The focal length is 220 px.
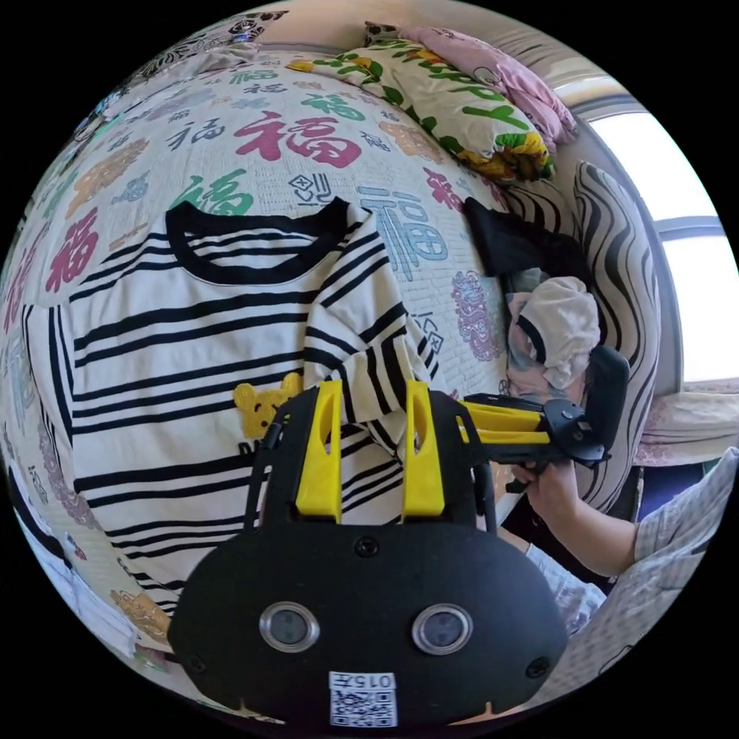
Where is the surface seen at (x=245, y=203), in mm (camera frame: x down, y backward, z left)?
(-226, -197, 167)

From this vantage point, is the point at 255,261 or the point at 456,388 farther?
the point at 456,388

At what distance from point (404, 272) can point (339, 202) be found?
0.14 metres

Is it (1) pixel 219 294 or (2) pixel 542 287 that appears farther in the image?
(2) pixel 542 287

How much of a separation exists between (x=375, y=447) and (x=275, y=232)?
300 mm

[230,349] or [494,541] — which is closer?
[494,541]

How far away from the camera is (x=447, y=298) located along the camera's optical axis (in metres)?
0.34

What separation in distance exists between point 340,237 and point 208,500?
36.4 centimetres

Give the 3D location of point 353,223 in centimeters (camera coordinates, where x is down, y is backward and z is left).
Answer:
(-21.0, -25.3, 2.7)

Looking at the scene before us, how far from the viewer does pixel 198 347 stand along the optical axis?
0.603ft

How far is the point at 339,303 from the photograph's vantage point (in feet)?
0.79

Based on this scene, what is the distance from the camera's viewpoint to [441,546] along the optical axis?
0.147 ft

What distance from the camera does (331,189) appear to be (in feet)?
0.83

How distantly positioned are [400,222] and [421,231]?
4.4 cm

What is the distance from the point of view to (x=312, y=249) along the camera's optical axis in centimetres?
23.8

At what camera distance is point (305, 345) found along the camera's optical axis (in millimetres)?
230

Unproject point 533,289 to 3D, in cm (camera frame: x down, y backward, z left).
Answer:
(-19.2, -37.5, -35.2)

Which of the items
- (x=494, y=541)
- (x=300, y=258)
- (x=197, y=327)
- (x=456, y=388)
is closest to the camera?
(x=494, y=541)

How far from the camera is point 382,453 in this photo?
0.27 meters

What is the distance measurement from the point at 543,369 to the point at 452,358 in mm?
227

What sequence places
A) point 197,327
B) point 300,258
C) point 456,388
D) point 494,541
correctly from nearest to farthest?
point 494,541 → point 197,327 → point 300,258 → point 456,388

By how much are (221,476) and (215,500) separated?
33 mm

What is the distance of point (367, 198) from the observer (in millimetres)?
281
